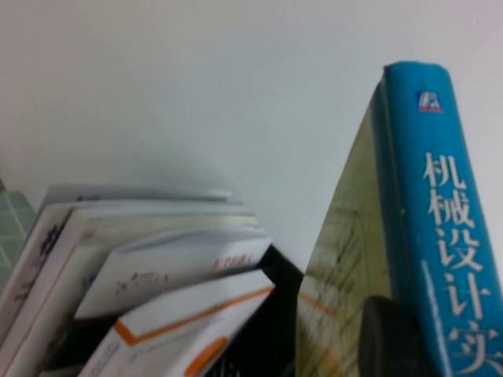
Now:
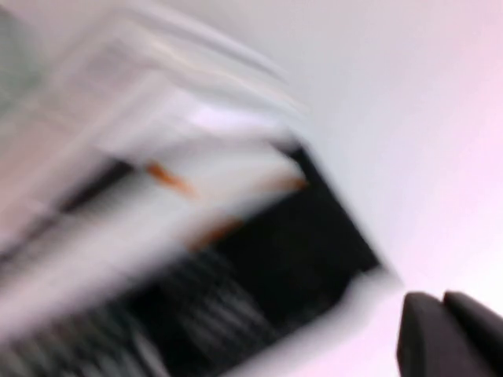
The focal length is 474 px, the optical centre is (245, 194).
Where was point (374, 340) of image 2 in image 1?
out of view
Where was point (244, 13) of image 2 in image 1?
[216, 174]
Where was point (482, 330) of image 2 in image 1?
on the gripper
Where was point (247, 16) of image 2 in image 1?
[220, 175]
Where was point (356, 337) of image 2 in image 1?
out of view
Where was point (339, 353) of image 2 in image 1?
out of view
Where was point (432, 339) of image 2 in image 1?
on the gripper
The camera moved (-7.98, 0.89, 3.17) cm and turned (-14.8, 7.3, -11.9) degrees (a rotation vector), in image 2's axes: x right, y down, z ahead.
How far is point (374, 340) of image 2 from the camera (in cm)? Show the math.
In image 1: out of view, so can't triangulate
Estimated depth ≈ 44.7 cm
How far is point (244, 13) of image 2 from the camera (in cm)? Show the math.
In image 1: (216, 174)
Lens distortion: small
Without the rotation = (216, 174) rotated by (14.8, -7.3, 11.9) degrees = (170, 34)
Parallax in x = 170 - 244 = -74 px
Pixels from centre = 170 - 245 = -75 px
Depth = (focal length × move right - pixels from centre × move ahead) / parallax = (474 × (-7.98) - (-75) × 3.17) / (-74) = (-3782.52 - (-237.75)) / (-74) = -3544.77 / (-74) = 47.9 cm
